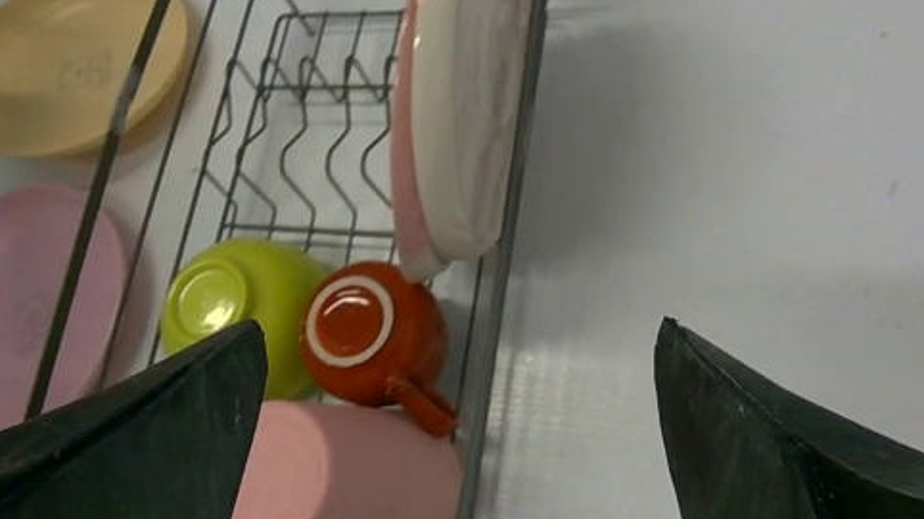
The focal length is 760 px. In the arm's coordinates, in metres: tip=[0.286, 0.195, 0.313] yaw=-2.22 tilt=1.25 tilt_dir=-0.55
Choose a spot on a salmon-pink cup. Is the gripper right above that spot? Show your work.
Salmon-pink cup: at (346, 483)
Where the gripper would land: (633, 465)
Offset right in the image ≈ -0.103 m
Offset up in the image ≈ -0.017 m
Image right, in the arm's axes = (cos(yaw), sin(yaw)) = (cos(-2.22), sin(-2.22)) = (-0.605, -0.797)
Image up, in the arm's axes = (-sin(yaw), cos(yaw)) = (0.797, -0.605)
Move = offset right · image right + offset up · image up = -0.103 · (-0.605, -0.797) + (-0.017) · (0.797, -0.605) = (0.049, 0.092) m
Target = tip + move = (0.286, 0.195) + (0.049, 0.092) = (0.335, 0.287) m
Distance to move = √(0.049² + 0.092²) = 0.104 m
Lined up (within 0.02 m)? 0.104 ≥ 0.02, so no
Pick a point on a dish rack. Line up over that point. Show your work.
Dish rack: at (269, 148)
Where the gripper would land: (633, 465)
Offset right in the image ≈ -0.252 m
Offset up in the image ≈ 0.232 m
Image right, in the arm's axes = (cos(yaw), sin(yaw)) = (cos(-2.22), sin(-2.22)) = (-0.605, -0.797)
Image up, in the arm's axes = (-sin(yaw), cos(yaw)) = (0.797, -0.605)
Move = offset right · image right + offset up · image up = -0.252 · (-0.605, -0.797) + 0.232 · (0.797, -0.605) = (0.337, 0.060) m
Target = tip + move = (0.286, 0.195) + (0.337, 0.060) = (0.623, 0.255) m
Distance to move = √(0.337² + 0.060²) = 0.342 m
Lined up before moving (within 0.02 m)? 0.342 ≥ 0.02, so no
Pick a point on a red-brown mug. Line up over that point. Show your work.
Red-brown mug: at (376, 328)
Where the gripper would land: (633, 465)
Offset right in the image ≈ -0.120 m
Offset up in the image ≈ 0.066 m
Image right, in the arm's axes = (cos(yaw), sin(yaw)) = (cos(-2.22), sin(-2.22)) = (-0.605, -0.797)
Image up, in the arm's axes = (-sin(yaw), cos(yaw)) = (0.797, -0.605)
Move = offset right · image right + offset up · image up = -0.120 · (-0.605, -0.797) + 0.066 · (0.797, -0.605) = (0.125, 0.056) m
Target = tip + move = (0.286, 0.195) + (0.125, 0.056) = (0.411, 0.251) m
Distance to move = √(0.125² + 0.056²) = 0.137 m
Lined up before moving (within 0.02 m)? 0.137 ≥ 0.02, so no
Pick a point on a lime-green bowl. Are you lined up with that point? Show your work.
Lime-green bowl: at (244, 280)
Where the gripper would land: (633, 465)
Offset right in the image ≈ -0.205 m
Offset up in the image ≈ 0.099 m
Image right, in the arm's axes = (cos(yaw), sin(yaw)) = (cos(-2.22), sin(-2.22)) = (-0.605, -0.797)
Image up, in the arm's axes = (-sin(yaw), cos(yaw)) = (0.797, -0.605)
Move = offset right · image right + offset up · image up = -0.205 · (-0.605, -0.797) + 0.099 · (0.797, -0.605) = (0.203, 0.103) m
Target = tip + move = (0.286, 0.195) + (0.203, 0.103) = (0.489, 0.298) m
Distance to move = √(0.203² + 0.103²) = 0.228 m
Lined up (within 0.02 m)? 0.228 ≥ 0.02, so no
